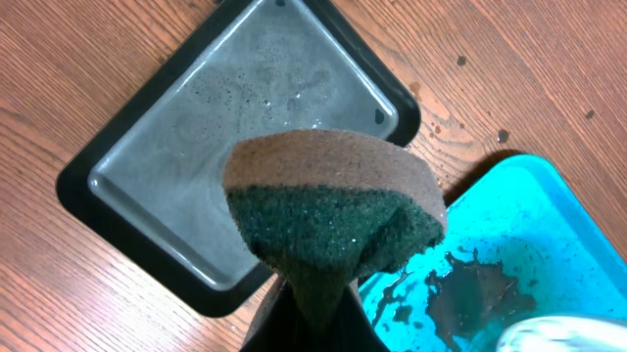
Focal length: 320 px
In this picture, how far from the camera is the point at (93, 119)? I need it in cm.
Roughly 28.1 centimetres from the viewpoint.

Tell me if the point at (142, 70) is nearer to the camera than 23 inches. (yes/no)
yes

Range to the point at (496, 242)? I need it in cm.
Roughly 34.4 centimetres from the viewpoint.

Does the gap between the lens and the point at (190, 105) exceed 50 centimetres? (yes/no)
no

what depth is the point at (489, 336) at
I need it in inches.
I'd say 14.4 inches.

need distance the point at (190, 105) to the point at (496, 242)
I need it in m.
Straight line: 0.341 metres.

